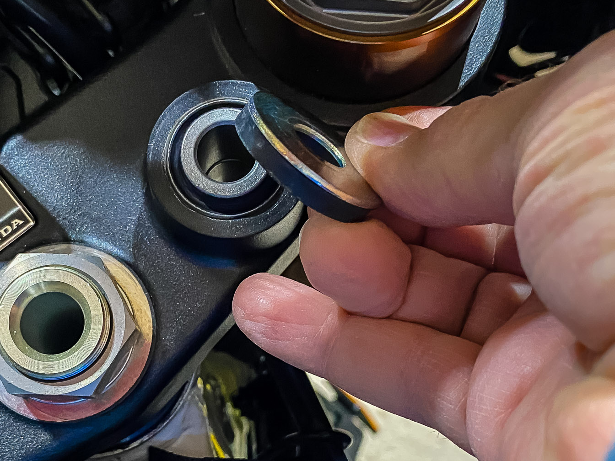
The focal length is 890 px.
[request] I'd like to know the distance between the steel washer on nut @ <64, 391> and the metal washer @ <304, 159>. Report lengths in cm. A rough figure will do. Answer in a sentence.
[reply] It's about 8 centimeters.
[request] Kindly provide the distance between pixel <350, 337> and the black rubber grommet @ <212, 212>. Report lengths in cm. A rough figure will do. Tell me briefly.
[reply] Roughly 6 centimeters in a straight line.
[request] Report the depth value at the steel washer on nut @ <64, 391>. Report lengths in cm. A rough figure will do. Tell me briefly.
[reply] 23 centimeters, roughly.
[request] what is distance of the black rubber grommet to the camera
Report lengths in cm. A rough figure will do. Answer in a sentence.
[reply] The camera is 24 centimeters from the black rubber grommet.
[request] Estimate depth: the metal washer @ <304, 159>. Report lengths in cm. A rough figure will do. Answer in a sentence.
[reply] The metal washer @ <304, 159> sits about 20 centimeters away.
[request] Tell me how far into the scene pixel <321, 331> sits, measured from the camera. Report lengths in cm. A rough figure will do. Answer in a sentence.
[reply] Its depth is about 27 centimeters.
